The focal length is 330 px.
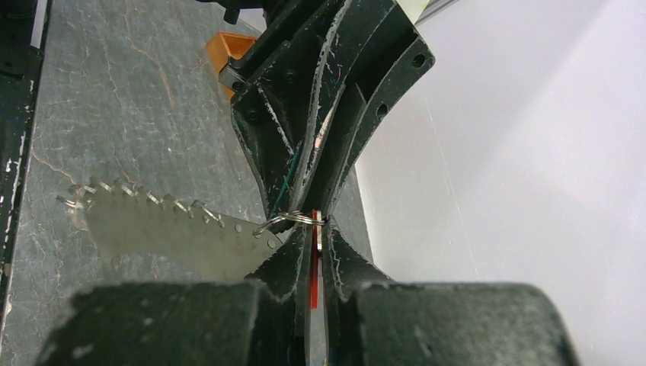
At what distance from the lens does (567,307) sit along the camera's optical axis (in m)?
0.626

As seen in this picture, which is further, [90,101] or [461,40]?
[461,40]

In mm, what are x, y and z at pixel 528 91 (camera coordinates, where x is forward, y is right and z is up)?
(720, 457, 203)

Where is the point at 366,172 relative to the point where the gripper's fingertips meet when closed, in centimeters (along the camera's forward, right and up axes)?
(79.4, 13.2, 5.0)

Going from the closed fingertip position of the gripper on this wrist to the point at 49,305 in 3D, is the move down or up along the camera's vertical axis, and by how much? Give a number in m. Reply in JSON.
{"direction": "down", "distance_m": 0.109}

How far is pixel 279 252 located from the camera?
0.099 metres

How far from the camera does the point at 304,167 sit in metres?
0.147

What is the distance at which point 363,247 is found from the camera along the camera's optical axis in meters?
0.847

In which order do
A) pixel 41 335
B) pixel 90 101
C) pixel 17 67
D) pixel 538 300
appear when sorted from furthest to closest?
pixel 90 101
pixel 17 67
pixel 41 335
pixel 538 300

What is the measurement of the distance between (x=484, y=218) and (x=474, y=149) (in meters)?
0.164

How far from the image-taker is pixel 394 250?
0.857m

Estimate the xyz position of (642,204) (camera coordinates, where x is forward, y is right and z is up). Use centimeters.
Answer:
(58.7, 57.6, -3.7)

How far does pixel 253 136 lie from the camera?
0.577 feet

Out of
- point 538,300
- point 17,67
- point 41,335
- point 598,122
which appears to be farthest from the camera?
point 598,122

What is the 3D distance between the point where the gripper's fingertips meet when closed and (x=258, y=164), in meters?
0.044

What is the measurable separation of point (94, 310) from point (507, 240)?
2.631 feet

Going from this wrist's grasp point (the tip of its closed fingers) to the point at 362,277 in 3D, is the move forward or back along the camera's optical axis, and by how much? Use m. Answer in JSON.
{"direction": "back", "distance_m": 0.070}

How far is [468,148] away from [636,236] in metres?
0.341

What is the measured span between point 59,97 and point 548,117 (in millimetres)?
858

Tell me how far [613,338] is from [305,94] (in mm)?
742

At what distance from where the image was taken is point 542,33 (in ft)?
2.360

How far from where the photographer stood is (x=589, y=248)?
2.035 ft

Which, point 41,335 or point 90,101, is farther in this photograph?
point 90,101

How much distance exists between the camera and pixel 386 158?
35.91 inches

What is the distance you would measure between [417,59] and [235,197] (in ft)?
1.487

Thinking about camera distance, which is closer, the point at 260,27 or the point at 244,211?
the point at 244,211

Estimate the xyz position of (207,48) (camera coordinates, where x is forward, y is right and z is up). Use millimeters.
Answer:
(633, -220, 262)
